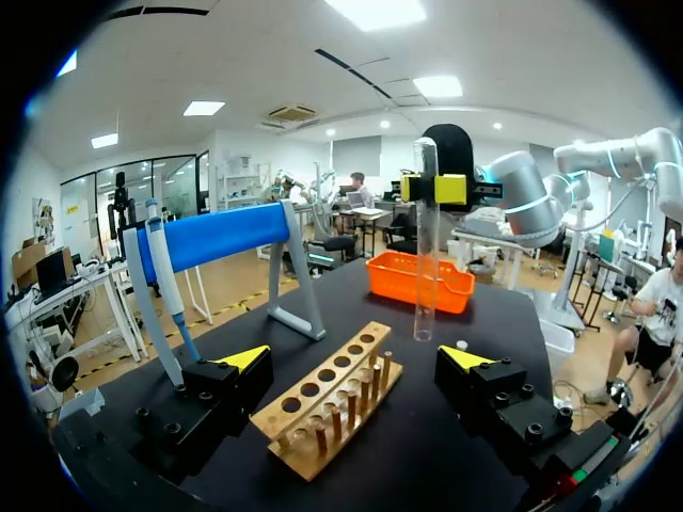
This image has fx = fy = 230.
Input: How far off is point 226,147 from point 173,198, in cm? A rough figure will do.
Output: 190 cm
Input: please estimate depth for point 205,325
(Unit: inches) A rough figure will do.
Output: 65 in
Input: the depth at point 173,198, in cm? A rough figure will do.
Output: 400 cm
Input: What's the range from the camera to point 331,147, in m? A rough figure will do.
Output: 5.86 m
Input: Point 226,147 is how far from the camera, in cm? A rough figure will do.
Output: 374 cm
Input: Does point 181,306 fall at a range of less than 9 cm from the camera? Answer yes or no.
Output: no
